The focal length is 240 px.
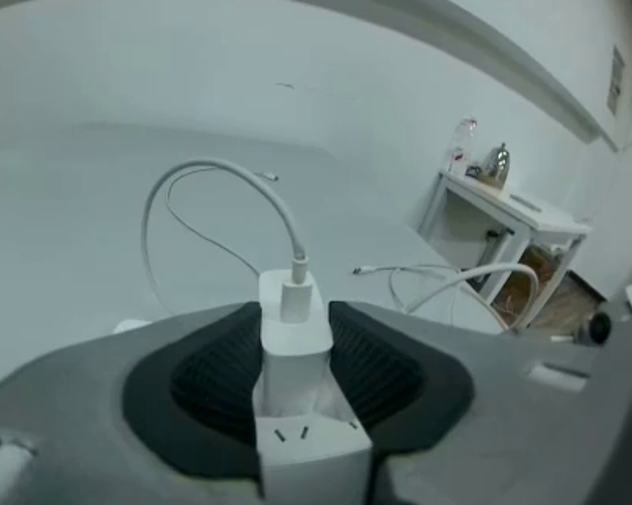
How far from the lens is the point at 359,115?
2.982 feet

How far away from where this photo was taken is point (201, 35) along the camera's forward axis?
59.4 centimetres

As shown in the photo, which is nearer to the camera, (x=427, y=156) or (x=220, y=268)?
(x=220, y=268)

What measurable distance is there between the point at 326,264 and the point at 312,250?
0.031 m

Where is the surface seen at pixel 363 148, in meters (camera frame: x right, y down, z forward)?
(0.225, -0.470, 1.004)

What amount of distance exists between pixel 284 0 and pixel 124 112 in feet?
2.712

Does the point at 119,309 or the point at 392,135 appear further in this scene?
the point at 392,135

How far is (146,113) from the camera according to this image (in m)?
0.729

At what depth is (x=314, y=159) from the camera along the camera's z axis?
2.437ft

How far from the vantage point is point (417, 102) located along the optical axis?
2.988 ft

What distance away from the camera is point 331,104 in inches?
33.90

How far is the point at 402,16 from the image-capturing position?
661mm

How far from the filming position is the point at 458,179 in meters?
1.046

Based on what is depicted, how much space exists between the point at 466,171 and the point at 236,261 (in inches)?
52.91

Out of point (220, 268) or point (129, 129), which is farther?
point (129, 129)

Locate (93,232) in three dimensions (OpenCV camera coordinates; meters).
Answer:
(-0.279, -0.009, 0.228)

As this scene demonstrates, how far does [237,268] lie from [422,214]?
127.4 centimetres
